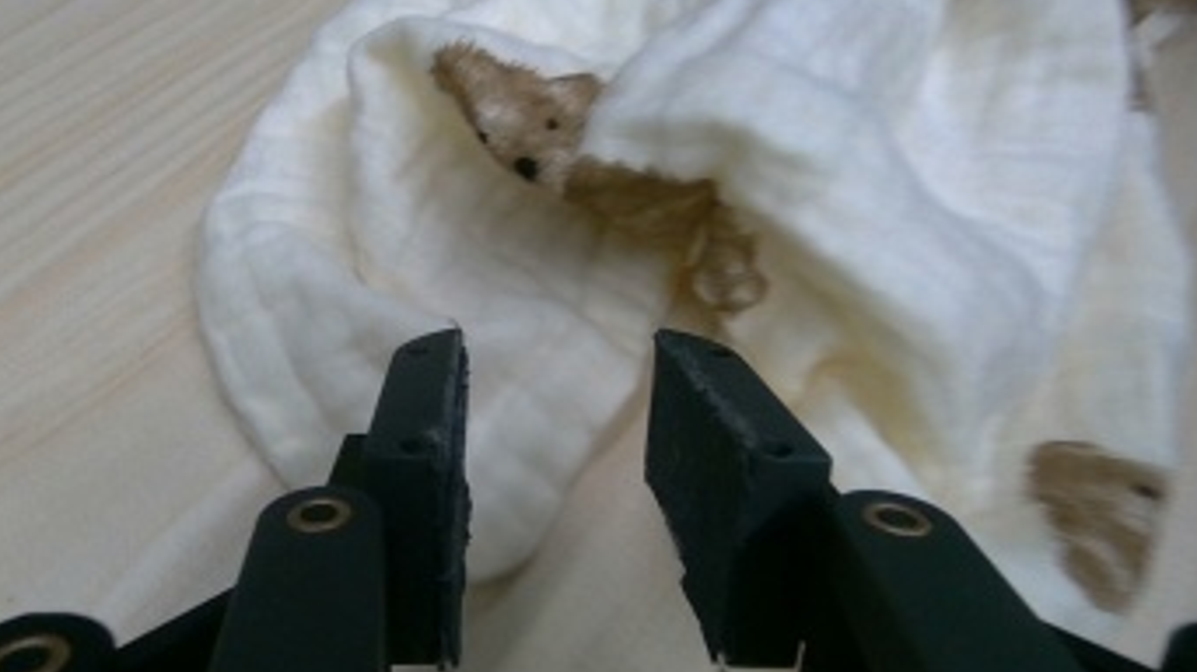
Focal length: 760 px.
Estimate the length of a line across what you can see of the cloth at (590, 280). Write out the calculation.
True size ≈ 21.1 cm
Opposite edges: (201, 280), (1184, 280)
Size in the image = 1184 - 201 = 983 px
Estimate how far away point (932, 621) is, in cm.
5.6
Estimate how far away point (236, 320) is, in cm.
14.9
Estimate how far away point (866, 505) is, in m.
0.070
